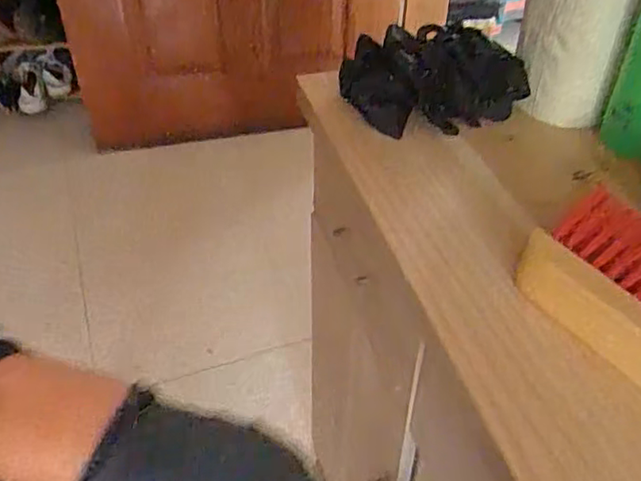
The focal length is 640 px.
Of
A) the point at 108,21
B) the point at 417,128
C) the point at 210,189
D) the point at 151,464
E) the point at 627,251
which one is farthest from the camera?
the point at 210,189

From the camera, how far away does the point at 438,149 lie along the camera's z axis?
51.2cm

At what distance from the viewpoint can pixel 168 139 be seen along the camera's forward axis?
1.923 metres

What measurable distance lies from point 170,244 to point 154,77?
1.662 ft

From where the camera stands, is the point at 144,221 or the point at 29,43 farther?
the point at 144,221

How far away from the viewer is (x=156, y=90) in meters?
1.823

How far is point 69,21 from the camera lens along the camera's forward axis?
1.732m

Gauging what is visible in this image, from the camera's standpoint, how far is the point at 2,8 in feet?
5.656

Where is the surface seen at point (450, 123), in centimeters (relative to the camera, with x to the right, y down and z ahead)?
(10.8, -9.7, 53.2)

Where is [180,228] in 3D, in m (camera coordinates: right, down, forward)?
(-0.434, -0.038, 1.989)

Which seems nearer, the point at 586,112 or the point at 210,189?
the point at 586,112

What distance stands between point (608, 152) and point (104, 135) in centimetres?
168.0

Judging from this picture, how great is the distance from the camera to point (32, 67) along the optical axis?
180.7 cm

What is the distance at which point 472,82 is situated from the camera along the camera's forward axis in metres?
0.538

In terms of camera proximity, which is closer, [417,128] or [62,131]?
[417,128]

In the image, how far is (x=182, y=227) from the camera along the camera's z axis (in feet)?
6.524

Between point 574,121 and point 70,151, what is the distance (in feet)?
5.660

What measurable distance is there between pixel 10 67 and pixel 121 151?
0.375m

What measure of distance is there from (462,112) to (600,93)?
0.110 meters

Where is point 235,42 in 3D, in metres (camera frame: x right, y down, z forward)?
(-0.238, -0.552, 1.790)

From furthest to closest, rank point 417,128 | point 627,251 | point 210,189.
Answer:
1. point 210,189
2. point 417,128
3. point 627,251

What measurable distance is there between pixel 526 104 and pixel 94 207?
1695 millimetres

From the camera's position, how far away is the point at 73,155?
1959mm
